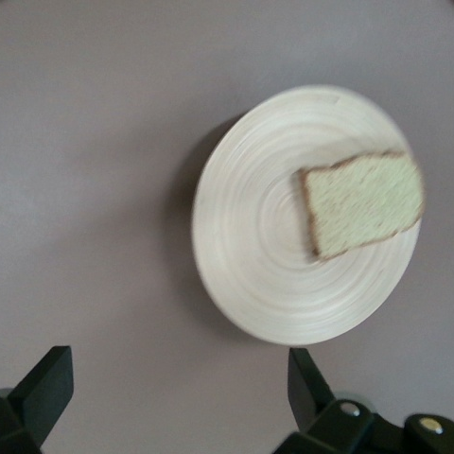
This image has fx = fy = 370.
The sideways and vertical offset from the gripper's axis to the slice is 8 inches to the right and 3 inches up.
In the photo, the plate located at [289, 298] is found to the right of the gripper.
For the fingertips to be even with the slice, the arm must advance 11 inches.
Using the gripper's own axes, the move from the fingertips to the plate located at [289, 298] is 5 inches to the right, 2 inches down and 12 inches forward.
